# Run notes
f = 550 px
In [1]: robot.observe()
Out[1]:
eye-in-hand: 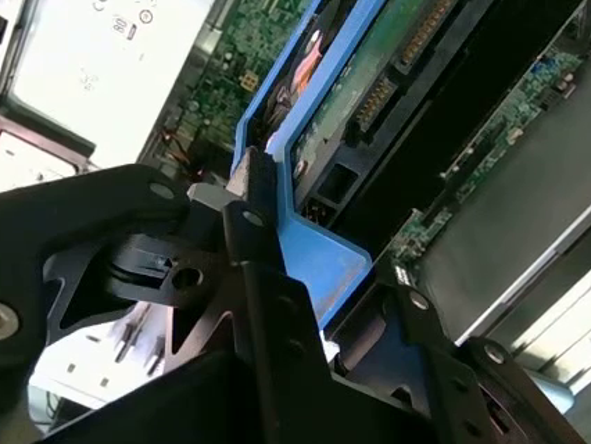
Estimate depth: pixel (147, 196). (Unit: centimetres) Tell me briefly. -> The distance from the camera to pixel (147, 196) is 10.4 cm.
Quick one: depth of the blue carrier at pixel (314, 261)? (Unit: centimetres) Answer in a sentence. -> The blue carrier at pixel (314, 261) appears at a camera distance of 13.6 cm.
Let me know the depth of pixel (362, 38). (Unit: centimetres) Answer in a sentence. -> In this image, the depth of pixel (362, 38) is roughly 14.6 cm.
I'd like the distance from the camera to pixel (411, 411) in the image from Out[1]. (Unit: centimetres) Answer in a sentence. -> Measured from the camera, pixel (411, 411) in the image from Out[1] is 9.1 cm away.
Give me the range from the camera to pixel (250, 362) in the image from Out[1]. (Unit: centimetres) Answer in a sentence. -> The camera depth at pixel (250, 362) in the image from Out[1] is 7.7 cm.
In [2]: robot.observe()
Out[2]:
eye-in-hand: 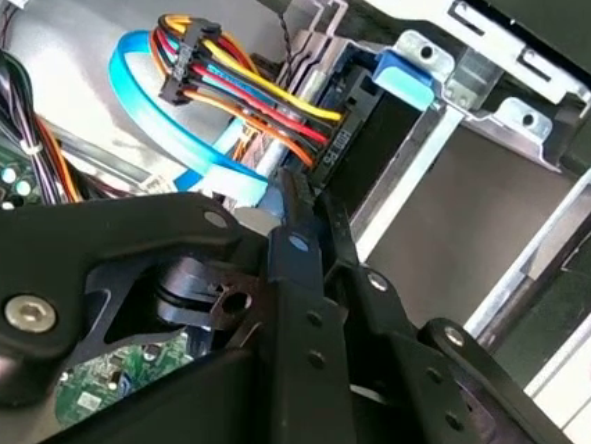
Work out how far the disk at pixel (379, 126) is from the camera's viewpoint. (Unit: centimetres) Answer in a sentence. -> The distance between the lens and the disk at pixel (379, 126) is 16.3 cm.
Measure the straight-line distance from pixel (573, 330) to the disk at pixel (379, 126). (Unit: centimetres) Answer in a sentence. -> Pixel (573, 330) and the disk at pixel (379, 126) sit about 8.4 cm from each other.
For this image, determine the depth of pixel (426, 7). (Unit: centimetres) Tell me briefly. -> Along the camera's viewing axis, pixel (426, 7) is 13.7 cm out.
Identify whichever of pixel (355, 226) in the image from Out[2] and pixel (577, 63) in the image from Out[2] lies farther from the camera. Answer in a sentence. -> When pixel (355, 226) in the image from Out[2] and pixel (577, 63) in the image from Out[2] are compared by camera distance, the farther is pixel (355, 226) in the image from Out[2].
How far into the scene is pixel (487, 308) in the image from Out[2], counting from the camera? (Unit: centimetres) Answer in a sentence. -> The camera depth at pixel (487, 308) in the image from Out[2] is 16.9 cm.
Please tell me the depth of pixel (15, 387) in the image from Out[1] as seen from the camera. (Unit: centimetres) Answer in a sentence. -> The depth of pixel (15, 387) in the image from Out[1] is 6.5 cm.
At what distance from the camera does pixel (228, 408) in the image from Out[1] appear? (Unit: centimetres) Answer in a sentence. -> Pixel (228, 408) in the image from Out[1] is at a depth of 7.4 cm.
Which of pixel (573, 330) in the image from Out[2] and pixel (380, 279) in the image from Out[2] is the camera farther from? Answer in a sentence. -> Comparing how far pixel (573, 330) in the image from Out[2] and pixel (380, 279) in the image from Out[2] are from the camera, the farther is pixel (573, 330) in the image from Out[2].
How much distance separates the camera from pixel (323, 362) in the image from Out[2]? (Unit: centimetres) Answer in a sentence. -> The distance between the lens and pixel (323, 362) in the image from Out[2] is 8.5 cm.
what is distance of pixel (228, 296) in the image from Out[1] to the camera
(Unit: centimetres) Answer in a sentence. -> Pixel (228, 296) in the image from Out[1] appears at a camera distance of 9.4 cm.
